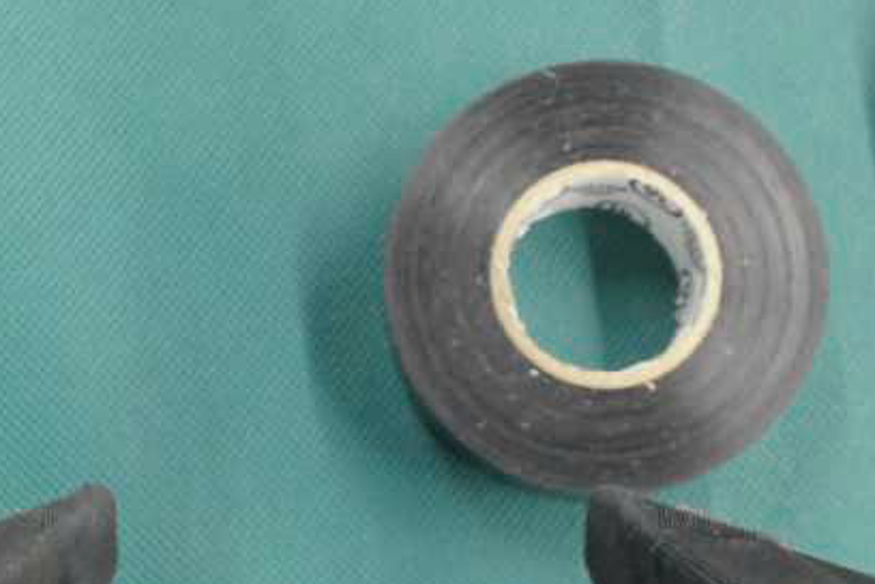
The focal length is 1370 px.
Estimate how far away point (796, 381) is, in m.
0.213
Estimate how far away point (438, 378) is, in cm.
21.4
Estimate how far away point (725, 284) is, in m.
0.214
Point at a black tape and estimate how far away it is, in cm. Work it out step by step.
Position in the image: (725, 200)
Edges: (387, 275), (826, 275)
Apparent size = 826 - 387 = 439 px
Real size ≈ 6.9 cm
Depth = focal length * real size / apparent size = 1370 * 6.9 / 439 = 21.5 cm
